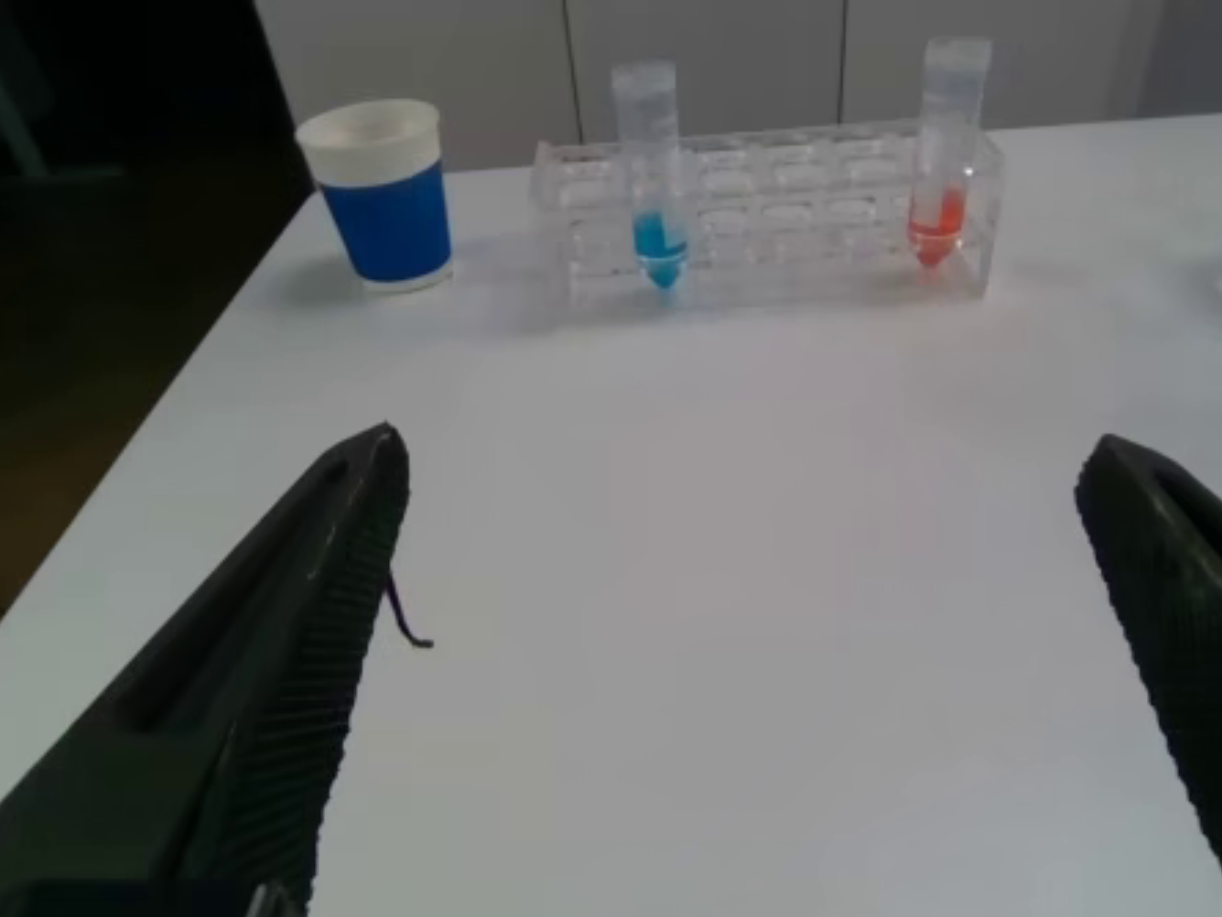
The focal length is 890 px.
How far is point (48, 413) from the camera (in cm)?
189.6
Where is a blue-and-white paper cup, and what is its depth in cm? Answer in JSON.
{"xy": [374, 149], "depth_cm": 46.6}
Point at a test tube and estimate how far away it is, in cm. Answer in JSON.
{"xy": [649, 78], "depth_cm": 43.7}
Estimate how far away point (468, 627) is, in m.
0.33
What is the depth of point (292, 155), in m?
3.00
